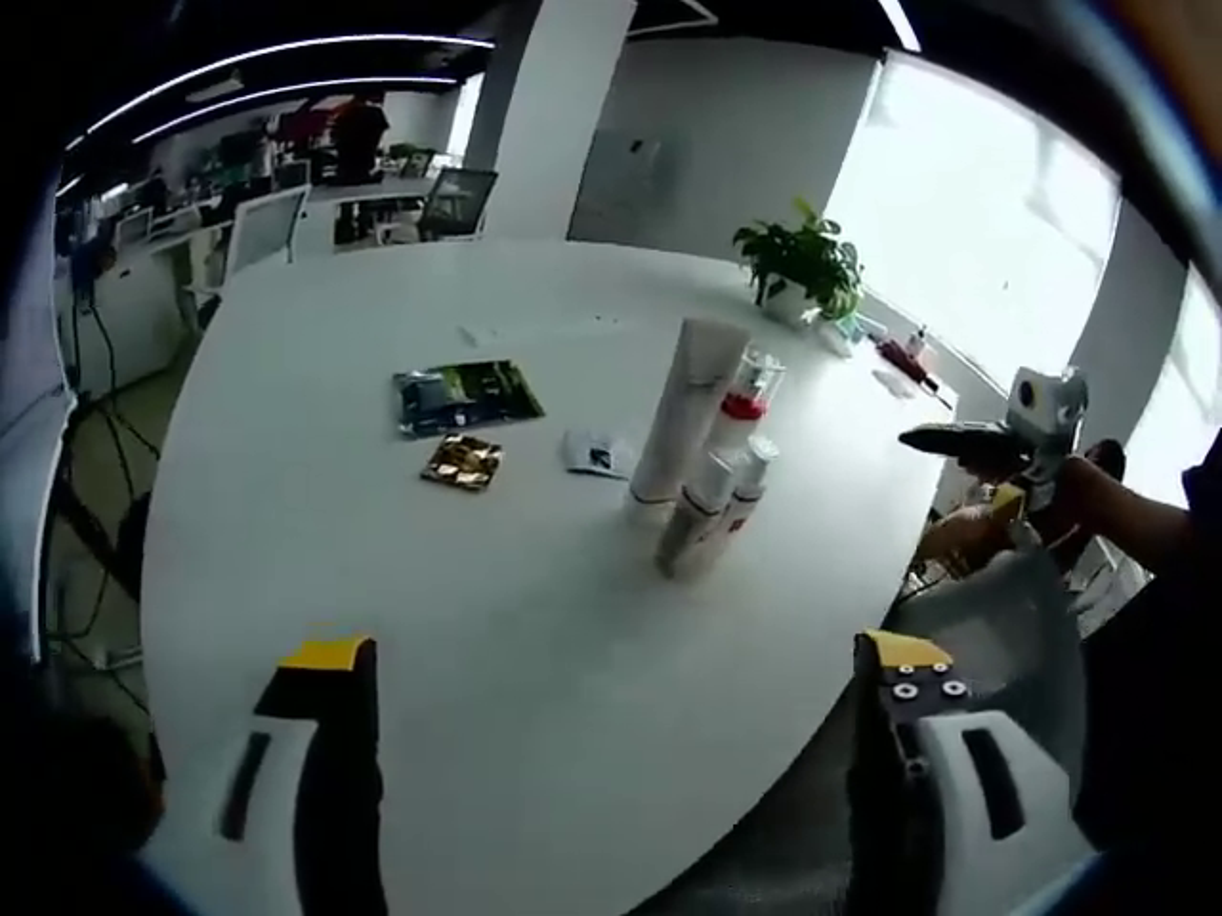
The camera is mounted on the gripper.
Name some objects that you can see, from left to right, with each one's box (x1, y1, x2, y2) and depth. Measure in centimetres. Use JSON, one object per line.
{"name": "office chair", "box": [399, 149, 437, 177], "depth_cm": 256.4}
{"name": "office chair", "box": [418, 168, 498, 240], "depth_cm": 169.8}
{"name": "gold foil packet", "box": [422, 435, 502, 492], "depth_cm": 34.6}
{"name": "white packet", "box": [561, 429, 634, 479], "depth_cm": 39.7}
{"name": "tall white bottle", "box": [628, 319, 750, 521], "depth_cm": 24.6}
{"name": "small white bottle", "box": [655, 452, 737, 578], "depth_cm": 26.0}
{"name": "small white bottle", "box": [699, 435, 779, 567], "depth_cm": 26.4}
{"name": "clear bottle with red", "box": [706, 347, 785, 456], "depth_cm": 28.8}
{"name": "green potted plant", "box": [733, 198, 863, 326], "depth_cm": 90.7}

